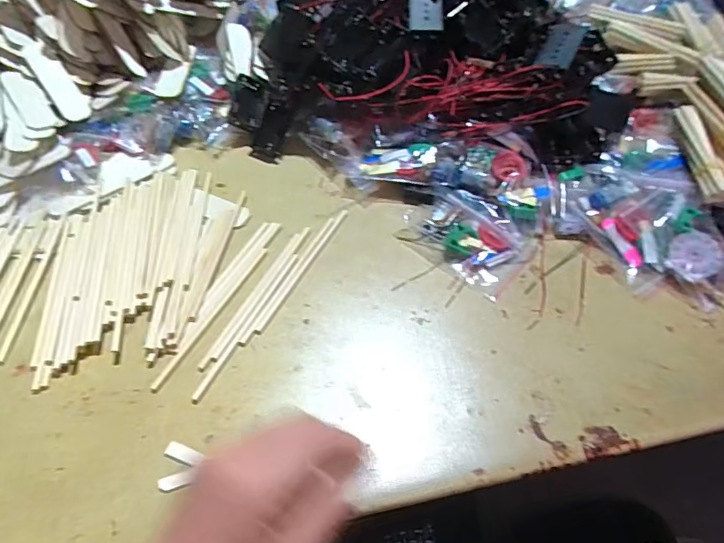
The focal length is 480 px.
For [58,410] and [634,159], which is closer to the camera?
[58,410]

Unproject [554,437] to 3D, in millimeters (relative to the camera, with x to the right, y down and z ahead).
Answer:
(137, 119, 342)

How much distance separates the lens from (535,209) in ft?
1.442

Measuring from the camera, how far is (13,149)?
0.458 meters

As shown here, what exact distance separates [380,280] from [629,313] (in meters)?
0.213

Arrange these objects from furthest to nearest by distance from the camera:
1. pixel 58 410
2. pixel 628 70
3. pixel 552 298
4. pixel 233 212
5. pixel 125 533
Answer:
pixel 628 70, pixel 233 212, pixel 552 298, pixel 58 410, pixel 125 533

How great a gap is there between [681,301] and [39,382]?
52.1cm

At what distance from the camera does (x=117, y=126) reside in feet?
1.667

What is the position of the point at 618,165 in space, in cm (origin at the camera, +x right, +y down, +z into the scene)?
(24.7, -10.2, 46.2)

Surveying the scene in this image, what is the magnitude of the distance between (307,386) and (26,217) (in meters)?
0.315

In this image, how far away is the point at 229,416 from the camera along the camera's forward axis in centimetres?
34.7

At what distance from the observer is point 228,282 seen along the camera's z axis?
0.411 metres

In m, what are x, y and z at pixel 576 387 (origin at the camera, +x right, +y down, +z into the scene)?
(0.163, 0.088, 0.365)

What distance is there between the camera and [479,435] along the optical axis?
341mm

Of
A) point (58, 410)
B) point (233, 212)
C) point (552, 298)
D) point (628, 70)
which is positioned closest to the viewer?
point (58, 410)

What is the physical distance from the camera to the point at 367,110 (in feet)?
1.611

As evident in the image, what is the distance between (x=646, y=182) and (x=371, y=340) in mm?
297

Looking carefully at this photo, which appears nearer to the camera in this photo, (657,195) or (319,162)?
(657,195)

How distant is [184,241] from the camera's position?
432 mm

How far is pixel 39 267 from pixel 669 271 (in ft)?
1.795

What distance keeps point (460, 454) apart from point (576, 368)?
11.9cm

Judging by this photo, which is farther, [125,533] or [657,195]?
[657,195]

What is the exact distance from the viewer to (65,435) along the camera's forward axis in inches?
13.21
